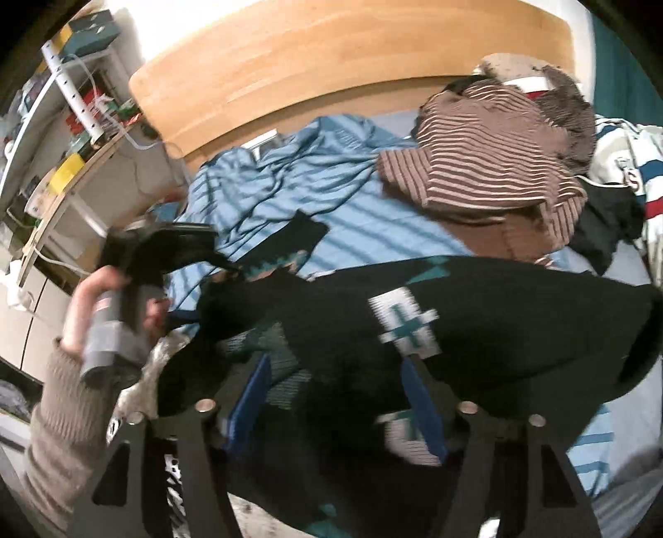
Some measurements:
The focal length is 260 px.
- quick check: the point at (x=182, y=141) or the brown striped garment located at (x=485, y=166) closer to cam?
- The brown striped garment located at (x=485, y=166).
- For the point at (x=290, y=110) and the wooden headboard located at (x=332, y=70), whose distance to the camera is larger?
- The point at (x=290, y=110).
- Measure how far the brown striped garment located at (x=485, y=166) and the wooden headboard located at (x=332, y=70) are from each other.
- About 48.9 centimetres.
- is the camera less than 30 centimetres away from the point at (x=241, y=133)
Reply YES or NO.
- NO.
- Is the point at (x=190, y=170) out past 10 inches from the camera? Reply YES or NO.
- YES.
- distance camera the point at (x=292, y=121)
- About 61.7 centimetres.
